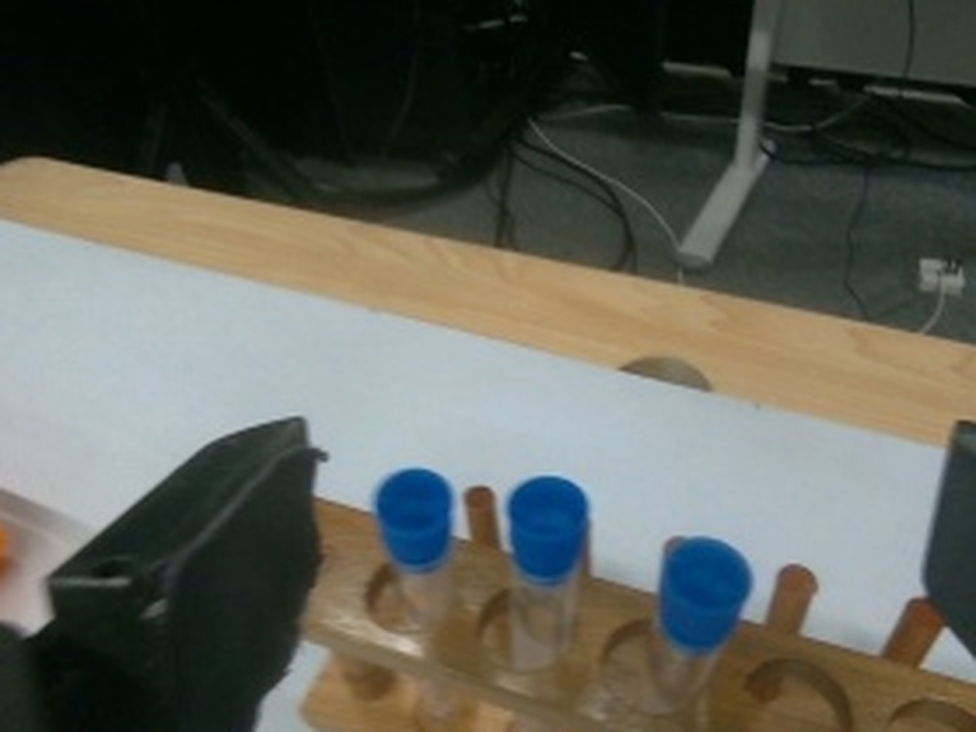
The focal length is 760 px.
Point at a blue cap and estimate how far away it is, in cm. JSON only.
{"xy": [708, 572], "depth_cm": 13.8}
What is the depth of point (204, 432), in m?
0.344
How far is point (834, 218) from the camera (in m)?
1.532
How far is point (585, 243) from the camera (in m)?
1.540
